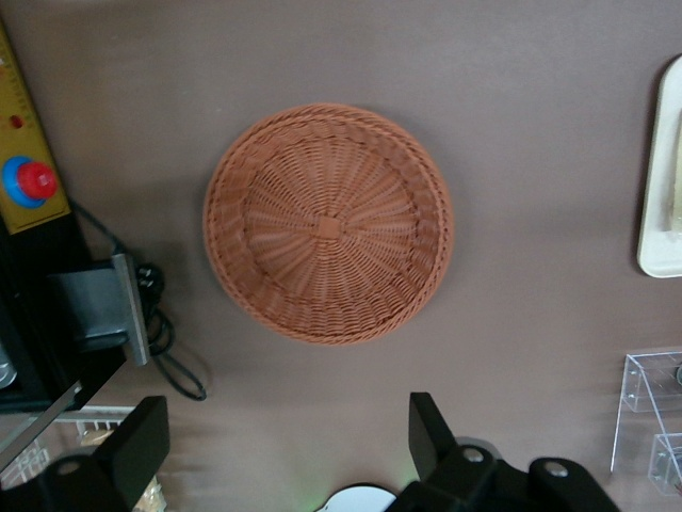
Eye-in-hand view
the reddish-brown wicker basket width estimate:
289 mm
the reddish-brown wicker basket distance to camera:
511 mm
